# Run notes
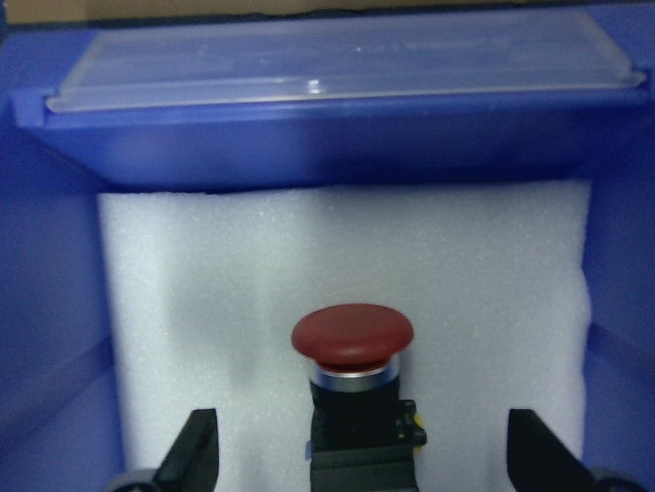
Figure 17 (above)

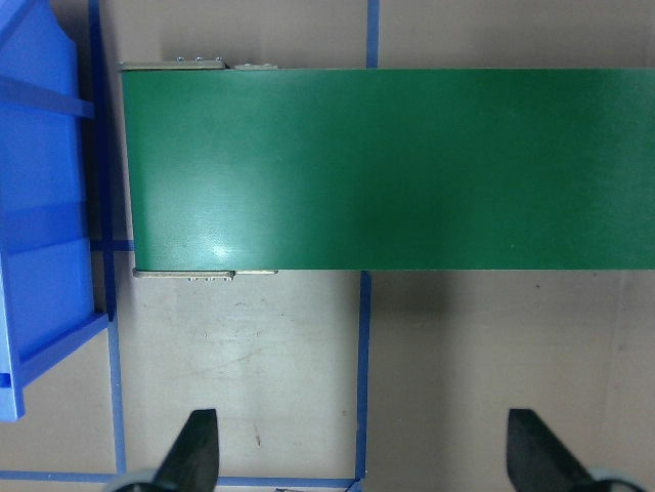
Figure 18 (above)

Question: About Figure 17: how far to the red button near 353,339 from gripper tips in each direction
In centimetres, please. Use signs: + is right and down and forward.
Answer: (-0.5, -3.2, -1.7)

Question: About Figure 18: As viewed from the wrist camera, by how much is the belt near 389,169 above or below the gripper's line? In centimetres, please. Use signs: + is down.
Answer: -9.3

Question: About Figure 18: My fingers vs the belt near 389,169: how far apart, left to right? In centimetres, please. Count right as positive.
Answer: +3.0

